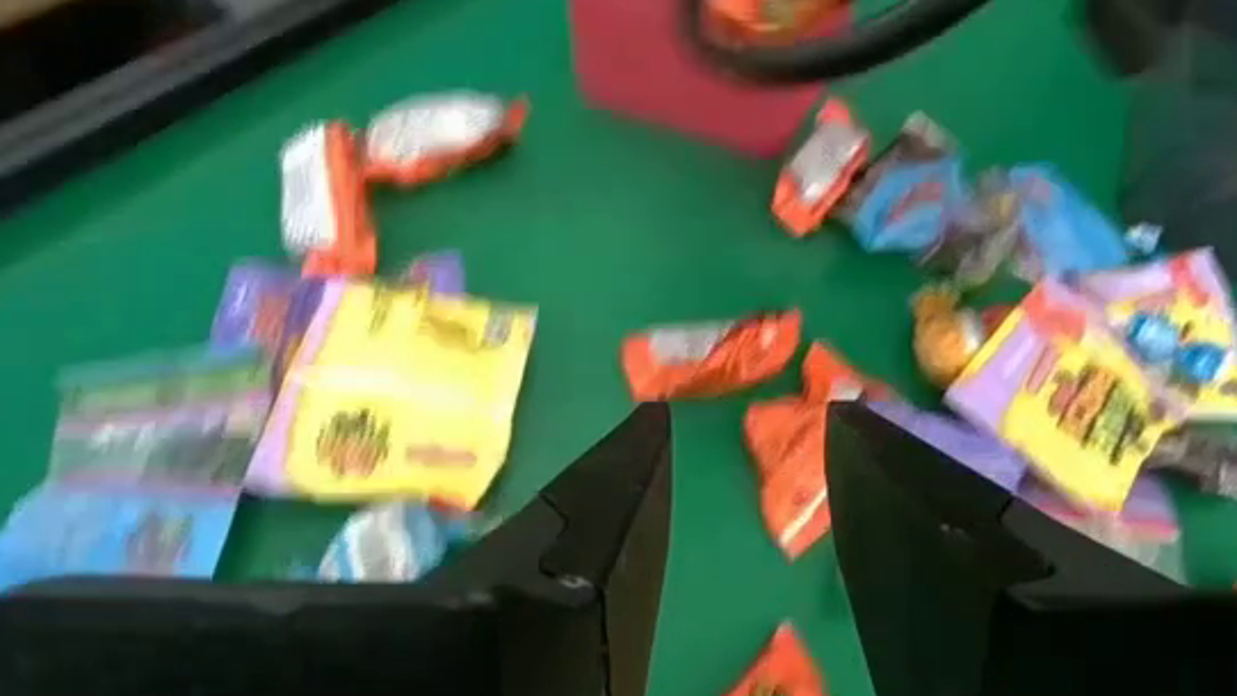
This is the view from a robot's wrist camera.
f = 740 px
Input: To tow the orange-red wrapper at (697, 359) over to the yellow candy packet at (402, 382), which way should the robot drag it, left or right?
Output: Left.
Input: If the yellow candy packet at (402, 382) and the orange-red wrapper at (697, 359) were packed in a box in reverse order from how the photo shows them, which side would the orange-red wrapper at (697, 359) be on, left or right?
Output: Left.
